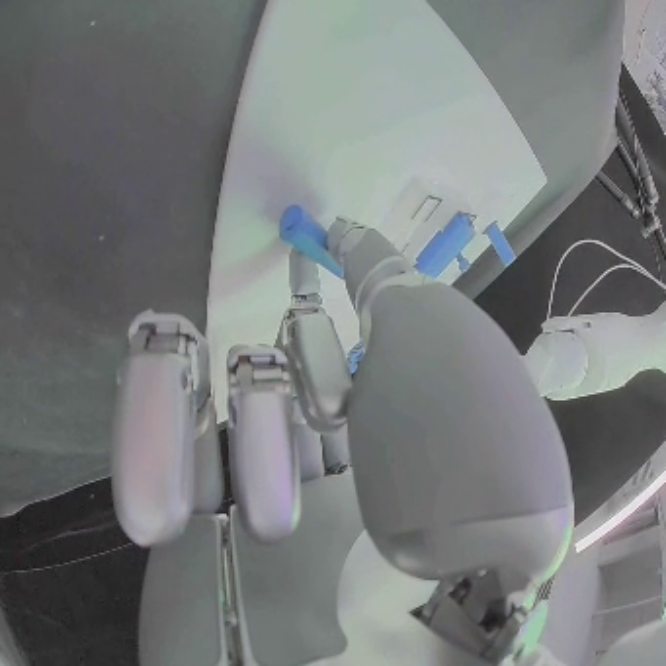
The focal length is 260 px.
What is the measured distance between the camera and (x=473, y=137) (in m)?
0.132

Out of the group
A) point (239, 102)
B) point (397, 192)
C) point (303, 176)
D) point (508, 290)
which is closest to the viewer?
point (239, 102)

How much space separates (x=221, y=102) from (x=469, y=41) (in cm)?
10.7

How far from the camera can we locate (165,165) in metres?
0.076

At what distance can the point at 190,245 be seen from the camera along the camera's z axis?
0.362 ft

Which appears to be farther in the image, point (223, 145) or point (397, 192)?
point (397, 192)

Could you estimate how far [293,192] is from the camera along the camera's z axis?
0.113m

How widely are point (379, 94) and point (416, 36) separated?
2.5cm

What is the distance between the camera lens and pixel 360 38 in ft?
0.219

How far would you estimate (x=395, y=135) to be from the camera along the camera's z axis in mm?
110

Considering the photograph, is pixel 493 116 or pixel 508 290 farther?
pixel 508 290

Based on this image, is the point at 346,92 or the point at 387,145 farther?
the point at 387,145

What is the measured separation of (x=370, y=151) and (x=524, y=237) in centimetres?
53.0

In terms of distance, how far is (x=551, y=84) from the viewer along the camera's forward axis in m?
0.114

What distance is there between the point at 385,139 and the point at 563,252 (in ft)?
2.355

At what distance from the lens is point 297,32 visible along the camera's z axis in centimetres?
5.9

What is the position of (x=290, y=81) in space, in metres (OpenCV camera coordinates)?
(-0.016, -0.066, 0.072)

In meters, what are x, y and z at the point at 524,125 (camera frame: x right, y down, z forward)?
(0.144, -0.128, 0.142)

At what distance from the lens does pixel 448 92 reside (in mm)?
98

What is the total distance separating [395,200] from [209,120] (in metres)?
0.114

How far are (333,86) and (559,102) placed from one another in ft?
0.700

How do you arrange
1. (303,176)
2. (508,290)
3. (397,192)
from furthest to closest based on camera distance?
(508,290) > (397,192) > (303,176)

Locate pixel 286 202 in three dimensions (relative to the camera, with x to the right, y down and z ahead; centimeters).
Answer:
(-2.2, -4.8, 11.5)
